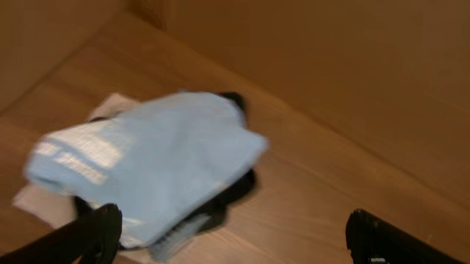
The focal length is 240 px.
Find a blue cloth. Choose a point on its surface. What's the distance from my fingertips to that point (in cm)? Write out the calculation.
Where the fingertips would meet: at (233, 216), depth: about 9.5 cm
Blue cloth: at (150, 160), depth: about 29.6 cm
Ahead = object depth - fingertip depth = 29.6 - 9.5 = 20.1 cm
Right of the fingertips: about -10.4 cm
Down from the fingertips: about 0.1 cm
Total distance = sqrt(ahead^2 + right^2 + down^2) = sqrt(20.1^2 + (-10.4)^2 + 0.1^2) = 22.6 cm
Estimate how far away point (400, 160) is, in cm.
68.1
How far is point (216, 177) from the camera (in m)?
0.307
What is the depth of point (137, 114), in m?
0.311
